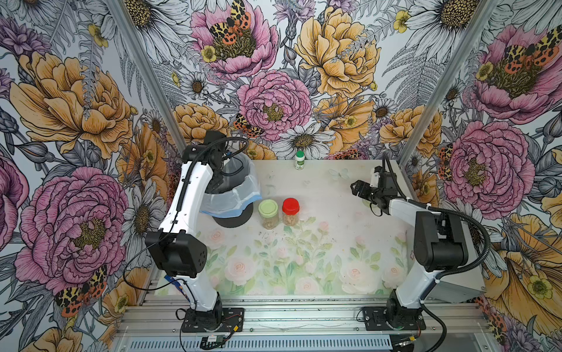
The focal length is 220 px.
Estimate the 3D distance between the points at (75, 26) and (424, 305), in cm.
121.0
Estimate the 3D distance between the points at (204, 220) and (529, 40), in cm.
124.3
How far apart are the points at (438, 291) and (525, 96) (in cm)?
62.1
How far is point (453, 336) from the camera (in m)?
0.764
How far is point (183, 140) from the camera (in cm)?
114.8
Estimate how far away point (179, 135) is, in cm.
111.2
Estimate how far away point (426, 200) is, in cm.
106.2
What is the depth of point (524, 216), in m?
0.633
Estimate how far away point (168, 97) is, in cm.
98.6
